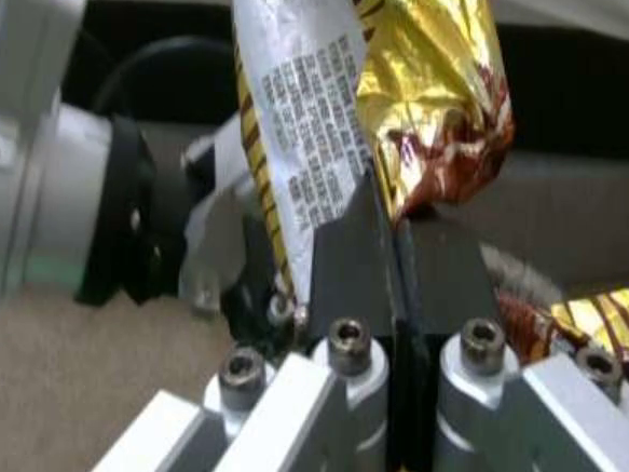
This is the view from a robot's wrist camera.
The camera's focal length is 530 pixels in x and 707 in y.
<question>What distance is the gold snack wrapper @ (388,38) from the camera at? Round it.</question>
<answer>It's about 13 centimeters away.</answer>
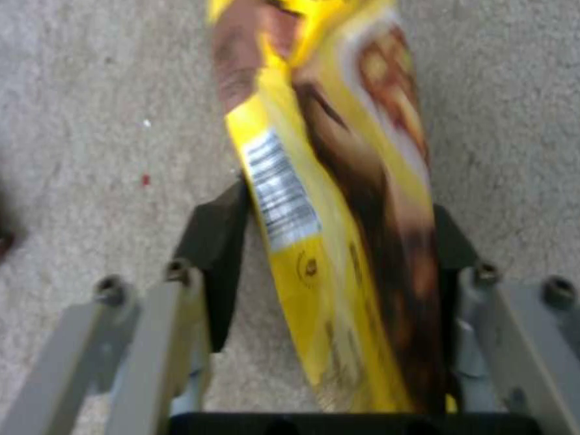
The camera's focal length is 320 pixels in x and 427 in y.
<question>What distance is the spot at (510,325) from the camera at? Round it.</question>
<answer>It's about 7 centimeters away.</answer>
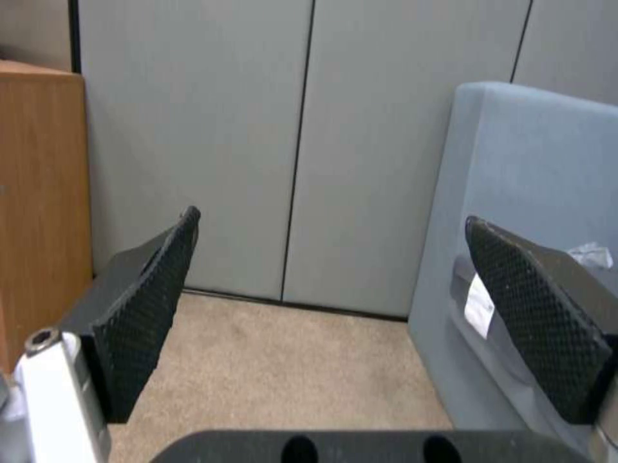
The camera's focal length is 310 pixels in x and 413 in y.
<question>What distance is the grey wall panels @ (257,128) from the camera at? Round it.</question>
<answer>It's about 84 centimeters away.</answer>
